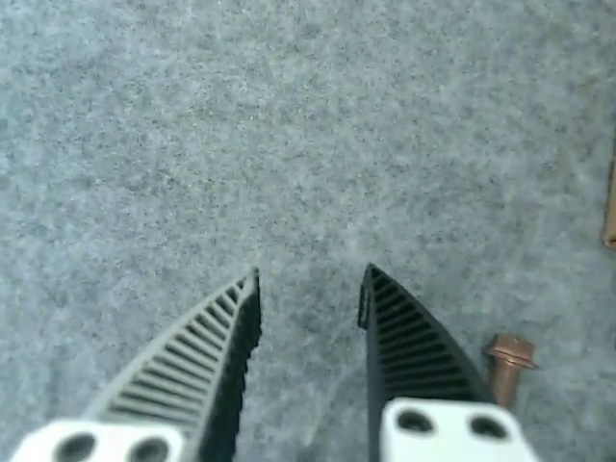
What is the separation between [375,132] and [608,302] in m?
0.12

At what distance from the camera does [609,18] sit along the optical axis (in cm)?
21.8

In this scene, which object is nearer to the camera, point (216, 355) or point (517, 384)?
point (216, 355)

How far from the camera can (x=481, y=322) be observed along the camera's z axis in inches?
7.04

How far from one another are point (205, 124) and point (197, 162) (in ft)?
0.06

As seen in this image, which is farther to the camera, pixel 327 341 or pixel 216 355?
pixel 327 341

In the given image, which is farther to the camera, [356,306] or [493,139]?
[493,139]

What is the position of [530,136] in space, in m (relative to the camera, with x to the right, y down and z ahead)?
(0.102, -0.044, 0.199)

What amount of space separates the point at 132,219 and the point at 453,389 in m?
0.14

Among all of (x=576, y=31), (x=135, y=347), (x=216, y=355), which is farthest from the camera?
(x=576, y=31)

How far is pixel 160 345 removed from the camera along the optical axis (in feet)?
0.32

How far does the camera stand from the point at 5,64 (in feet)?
0.60

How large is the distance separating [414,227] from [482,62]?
8.8 cm

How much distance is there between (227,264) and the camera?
17.4 centimetres

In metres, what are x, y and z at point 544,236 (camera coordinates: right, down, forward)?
(0.103, 0.002, 0.189)

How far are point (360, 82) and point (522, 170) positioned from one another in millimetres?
82

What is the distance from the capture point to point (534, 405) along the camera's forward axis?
17.4 centimetres

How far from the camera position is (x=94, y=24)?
19.1 cm

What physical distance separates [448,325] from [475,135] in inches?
3.39

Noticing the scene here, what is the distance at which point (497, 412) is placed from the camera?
3.03 inches

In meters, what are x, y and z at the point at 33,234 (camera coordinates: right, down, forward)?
(-0.107, 0.001, 0.170)

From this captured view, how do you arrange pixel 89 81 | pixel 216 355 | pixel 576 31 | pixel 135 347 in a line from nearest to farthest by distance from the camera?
pixel 216 355 < pixel 135 347 < pixel 89 81 < pixel 576 31

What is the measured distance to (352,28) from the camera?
0.663 ft
